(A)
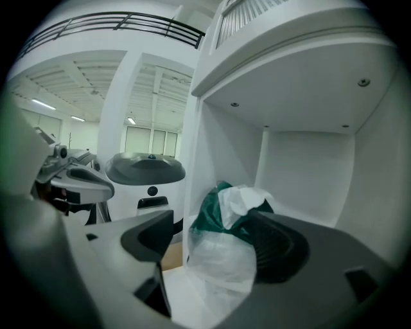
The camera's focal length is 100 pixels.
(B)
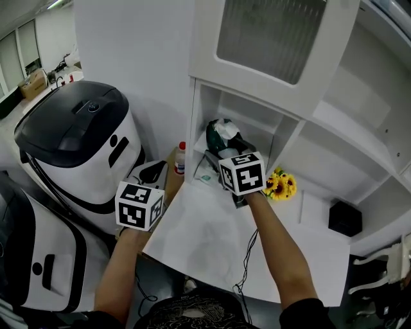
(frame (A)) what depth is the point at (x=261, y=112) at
0.164 metres from the camera.

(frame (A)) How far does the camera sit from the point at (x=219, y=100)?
I'd estimate 0.150 metres.

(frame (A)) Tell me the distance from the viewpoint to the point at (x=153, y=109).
2.862 metres, roughly.

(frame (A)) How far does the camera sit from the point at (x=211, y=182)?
That's 0.200 metres.

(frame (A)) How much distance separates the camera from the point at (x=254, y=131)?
Looks like 0.250 metres.

